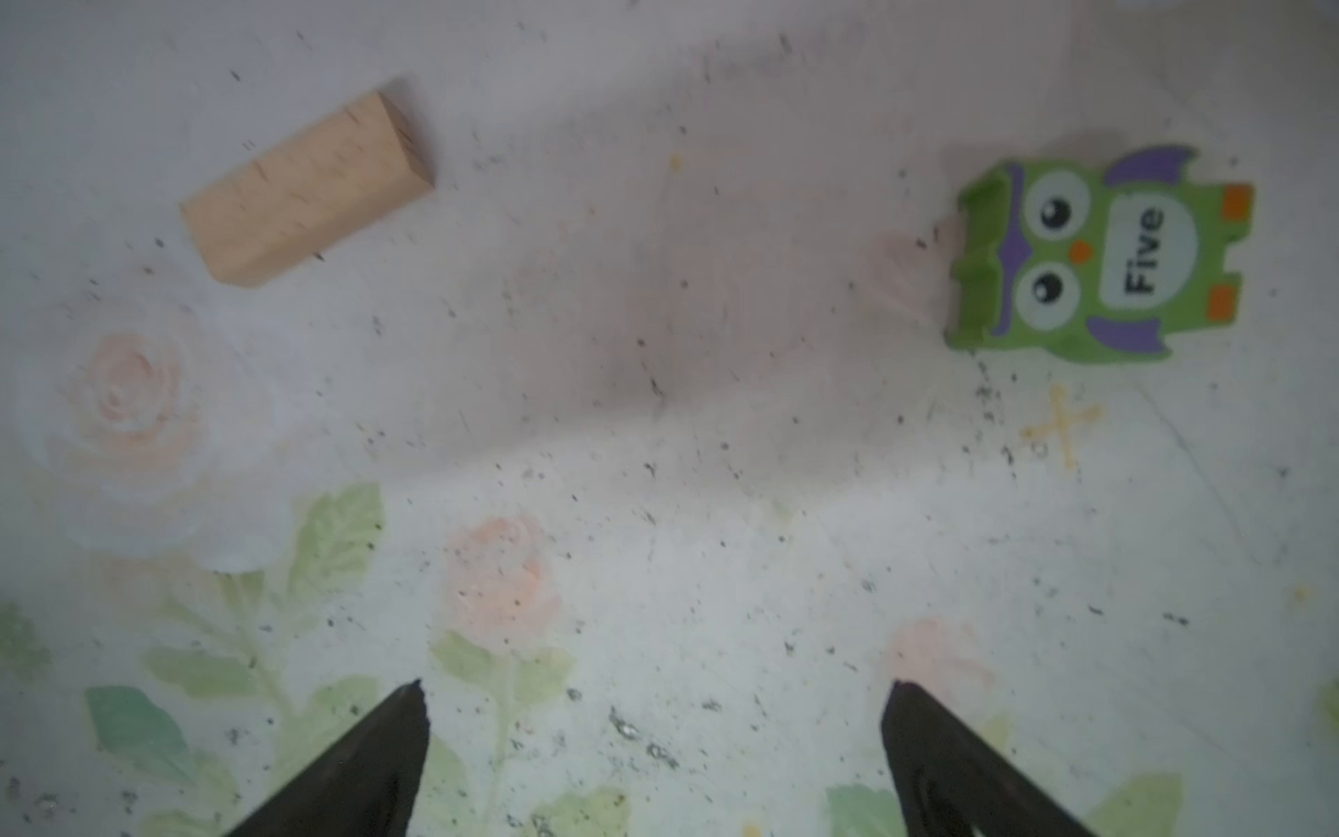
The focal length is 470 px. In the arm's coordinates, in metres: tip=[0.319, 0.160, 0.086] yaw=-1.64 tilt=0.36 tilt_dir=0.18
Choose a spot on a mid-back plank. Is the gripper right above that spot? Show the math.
Mid-back plank: pixel (308, 192)
Going straight down, the gripper lands at: (671, 568)
Error right in the image ≈ -0.112 m
Error up in the image ≈ 0.117 m
Image right, in the arm's axes = (cos(yaw), sin(yaw)) = (cos(-1.64), sin(-1.64)) = (-0.069, -0.998)
Image up, in the arm's axes = (-sin(yaw), cos(yaw)) = (0.998, -0.069)
Move = error right × image right + error up × image up = -0.112 × (-0.069, -0.998) + 0.117 × (0.998, -0.069) = (0.124, 0.104) m
Target = tip + move = (0.319, 0.160) + (0.124, 0.104) = (0.443, 0.264) m
Distance to move = √(0.124² + 0.104²) = 0.162 m
Lined up (within 0.02 m)? 0.162 ≥ 0.02, so no
